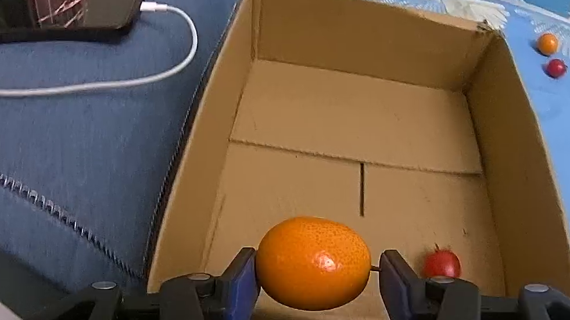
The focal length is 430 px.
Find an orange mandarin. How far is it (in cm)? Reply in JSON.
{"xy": [314, 263], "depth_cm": 12.9}
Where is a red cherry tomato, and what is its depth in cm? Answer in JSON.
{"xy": [442, 265], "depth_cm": 33.7}
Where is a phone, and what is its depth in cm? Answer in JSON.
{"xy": [58, 11], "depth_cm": 29.8}
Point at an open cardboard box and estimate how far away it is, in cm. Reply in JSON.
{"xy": [515, 139], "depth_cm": 38.2}
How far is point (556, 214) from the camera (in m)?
0.30
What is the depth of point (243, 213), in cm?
37.4
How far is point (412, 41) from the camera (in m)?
0.47
